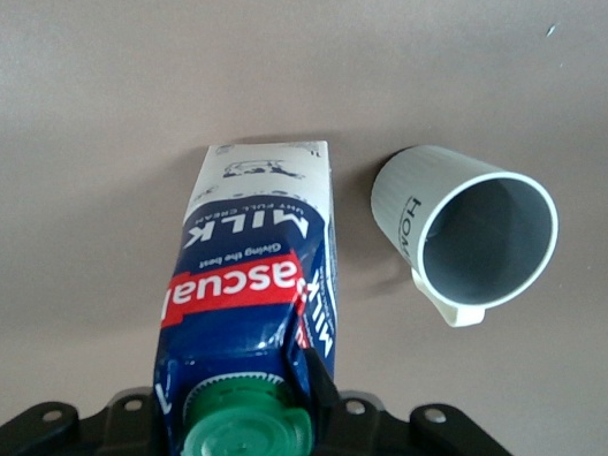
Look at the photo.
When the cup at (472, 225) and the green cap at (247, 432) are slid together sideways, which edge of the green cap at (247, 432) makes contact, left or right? right
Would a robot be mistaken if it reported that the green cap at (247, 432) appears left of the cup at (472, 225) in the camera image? no
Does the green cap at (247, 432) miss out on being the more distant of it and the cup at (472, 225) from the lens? yes
